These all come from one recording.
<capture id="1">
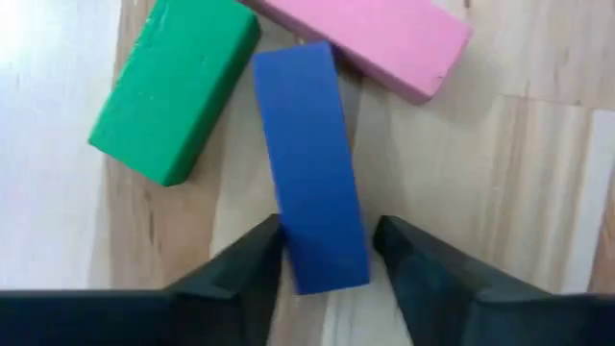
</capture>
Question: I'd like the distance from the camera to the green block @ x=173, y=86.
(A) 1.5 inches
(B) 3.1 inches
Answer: B

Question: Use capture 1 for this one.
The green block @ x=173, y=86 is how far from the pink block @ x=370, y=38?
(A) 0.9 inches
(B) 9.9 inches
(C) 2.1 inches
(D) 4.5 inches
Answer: C

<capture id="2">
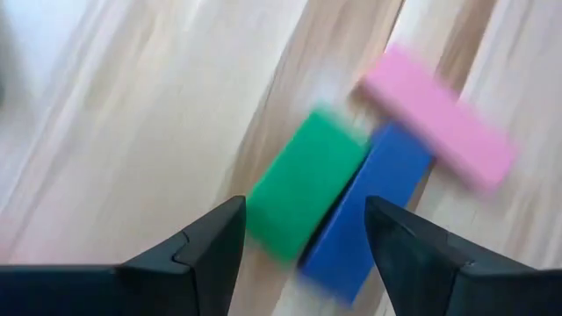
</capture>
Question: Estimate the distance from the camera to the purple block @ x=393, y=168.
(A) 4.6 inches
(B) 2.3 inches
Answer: A

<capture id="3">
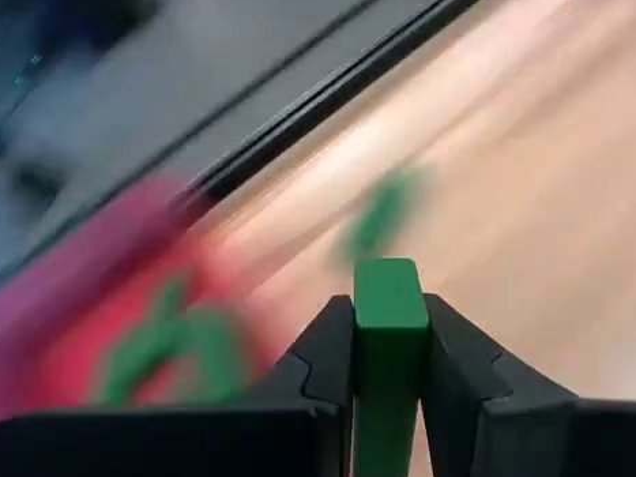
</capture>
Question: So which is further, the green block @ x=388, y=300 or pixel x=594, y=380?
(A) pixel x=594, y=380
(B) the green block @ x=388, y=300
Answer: A

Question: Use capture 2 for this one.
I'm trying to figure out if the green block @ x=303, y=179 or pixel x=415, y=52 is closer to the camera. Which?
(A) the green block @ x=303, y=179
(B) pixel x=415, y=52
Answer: A

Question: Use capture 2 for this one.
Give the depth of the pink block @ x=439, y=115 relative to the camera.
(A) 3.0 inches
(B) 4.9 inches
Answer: B

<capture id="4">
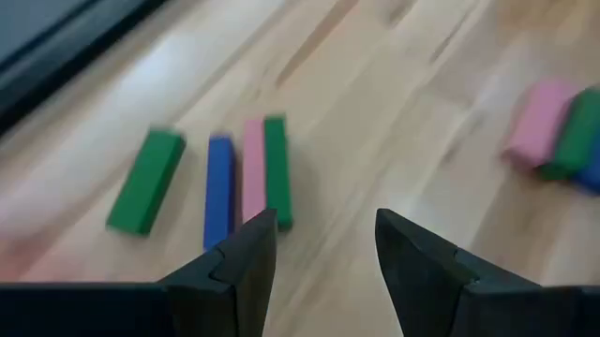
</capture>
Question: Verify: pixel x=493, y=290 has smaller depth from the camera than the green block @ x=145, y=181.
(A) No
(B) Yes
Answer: B

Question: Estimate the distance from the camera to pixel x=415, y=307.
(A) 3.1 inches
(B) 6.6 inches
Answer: A

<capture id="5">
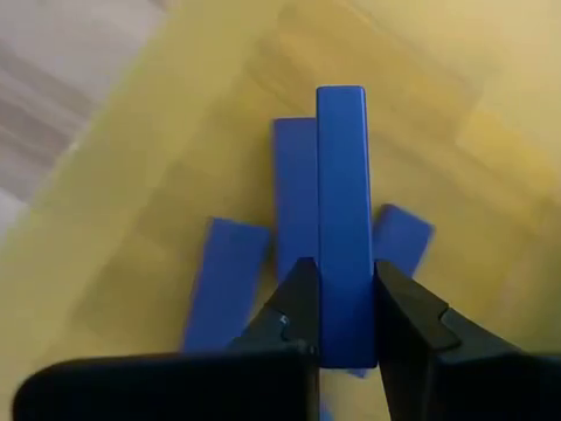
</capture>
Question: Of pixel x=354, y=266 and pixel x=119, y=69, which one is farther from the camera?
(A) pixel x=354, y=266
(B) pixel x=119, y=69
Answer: B

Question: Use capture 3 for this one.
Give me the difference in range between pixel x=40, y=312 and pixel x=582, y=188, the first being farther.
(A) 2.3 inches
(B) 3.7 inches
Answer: A

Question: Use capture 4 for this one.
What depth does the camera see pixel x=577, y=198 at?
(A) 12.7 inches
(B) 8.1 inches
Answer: B

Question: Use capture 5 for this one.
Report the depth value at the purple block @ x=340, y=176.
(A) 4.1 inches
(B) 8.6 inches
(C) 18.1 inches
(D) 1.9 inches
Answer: A

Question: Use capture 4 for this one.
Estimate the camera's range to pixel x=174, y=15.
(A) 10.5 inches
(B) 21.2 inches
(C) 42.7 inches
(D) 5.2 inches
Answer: A

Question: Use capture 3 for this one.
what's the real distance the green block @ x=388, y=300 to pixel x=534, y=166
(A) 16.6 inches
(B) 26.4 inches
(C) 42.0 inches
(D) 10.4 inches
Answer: D

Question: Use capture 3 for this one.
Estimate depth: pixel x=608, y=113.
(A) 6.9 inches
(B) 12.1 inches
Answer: B

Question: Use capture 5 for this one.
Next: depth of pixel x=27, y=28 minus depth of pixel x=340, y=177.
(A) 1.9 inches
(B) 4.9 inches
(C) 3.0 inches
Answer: C

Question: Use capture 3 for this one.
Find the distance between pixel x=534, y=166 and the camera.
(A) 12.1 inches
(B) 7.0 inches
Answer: A

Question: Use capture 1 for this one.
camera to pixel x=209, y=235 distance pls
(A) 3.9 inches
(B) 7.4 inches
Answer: A

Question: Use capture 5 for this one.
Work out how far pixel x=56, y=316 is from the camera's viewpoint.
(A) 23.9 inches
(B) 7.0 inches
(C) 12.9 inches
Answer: B

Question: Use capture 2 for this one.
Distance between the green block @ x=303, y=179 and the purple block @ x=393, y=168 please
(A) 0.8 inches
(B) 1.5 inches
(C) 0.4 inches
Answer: B

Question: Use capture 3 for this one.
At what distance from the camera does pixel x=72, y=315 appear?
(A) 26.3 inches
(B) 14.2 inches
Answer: B

